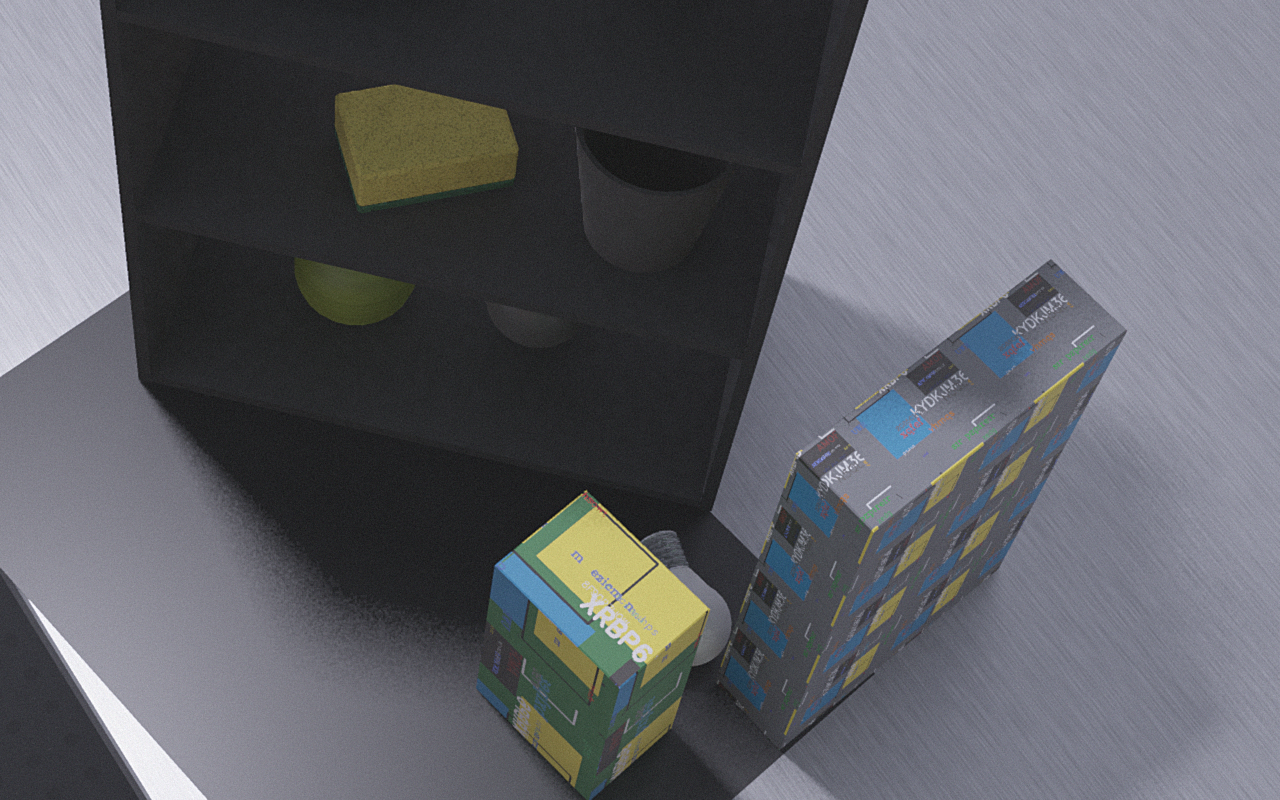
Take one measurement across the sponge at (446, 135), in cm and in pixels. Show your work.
Real size ≈ 9.4 cm
Endpoints: (341, 155), (510, 124)
Size in pixels = √((510 - 341)² + (155 - 124)²) = 172 px
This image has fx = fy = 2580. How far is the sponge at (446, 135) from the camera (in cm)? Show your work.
Depth = focal length · real size / size in pixels = 2580 · 9.4 / 172 = 141.0 cm
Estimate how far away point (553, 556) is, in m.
1.357
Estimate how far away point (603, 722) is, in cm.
137.1
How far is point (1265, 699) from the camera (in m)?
1.547
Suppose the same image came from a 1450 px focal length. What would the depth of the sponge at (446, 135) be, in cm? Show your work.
Depth = focal length · real size / size in pixels = 1450 · 9.4 / 172 = 79.2 cm
